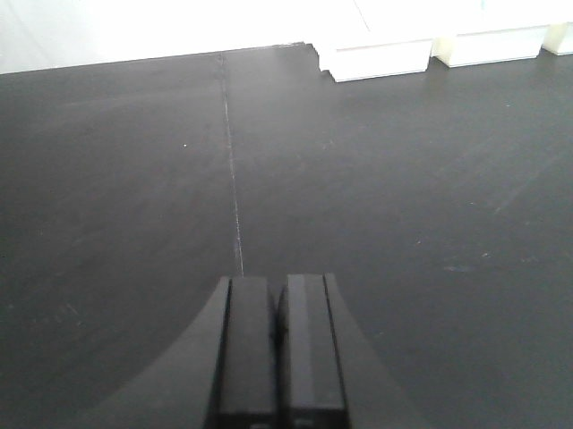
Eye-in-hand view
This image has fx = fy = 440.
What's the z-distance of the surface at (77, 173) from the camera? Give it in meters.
roughly 0.461 meters
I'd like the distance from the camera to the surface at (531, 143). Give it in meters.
roughly 0.442 meters
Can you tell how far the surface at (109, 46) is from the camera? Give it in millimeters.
roughly 746 millimeters
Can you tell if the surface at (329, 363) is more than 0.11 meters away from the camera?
no
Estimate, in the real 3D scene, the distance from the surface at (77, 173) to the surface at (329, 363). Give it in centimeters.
roughly 44.1 centimeters
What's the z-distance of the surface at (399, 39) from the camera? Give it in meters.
roughly 0.565 meters
